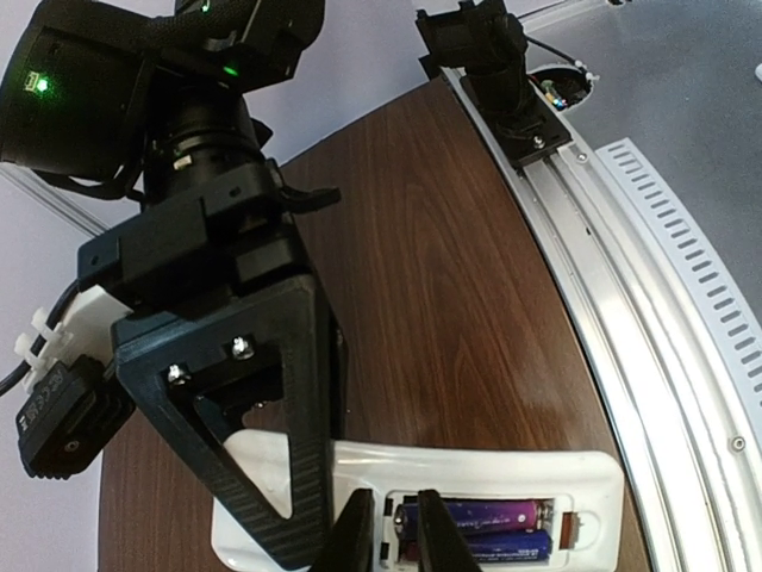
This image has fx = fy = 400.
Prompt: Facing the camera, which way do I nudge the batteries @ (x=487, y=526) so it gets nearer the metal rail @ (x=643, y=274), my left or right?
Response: Left.

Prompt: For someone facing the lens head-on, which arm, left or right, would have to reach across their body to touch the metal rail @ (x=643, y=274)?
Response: Right.

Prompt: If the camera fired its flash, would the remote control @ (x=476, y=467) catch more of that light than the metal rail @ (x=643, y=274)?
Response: Yes.

